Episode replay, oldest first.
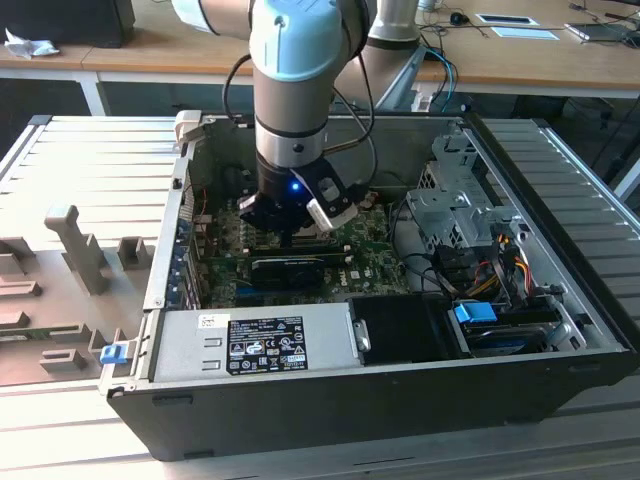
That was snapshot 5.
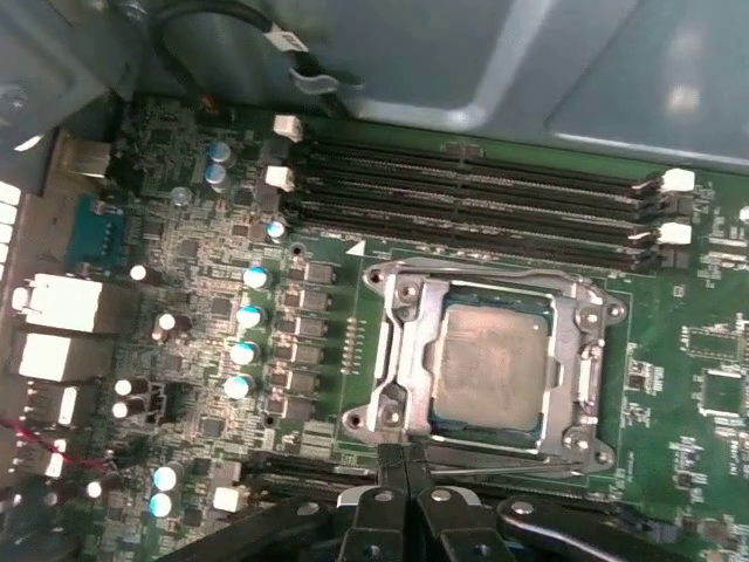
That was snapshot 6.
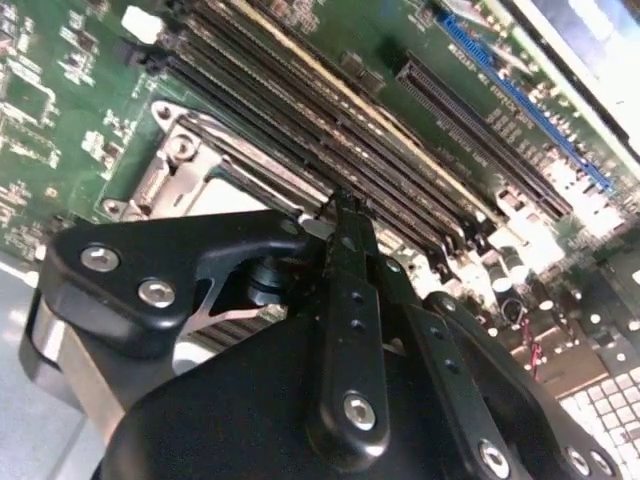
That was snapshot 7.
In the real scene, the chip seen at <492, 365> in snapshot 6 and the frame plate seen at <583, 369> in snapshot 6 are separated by four centimetres, point to point.
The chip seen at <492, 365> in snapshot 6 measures four centimetres across.
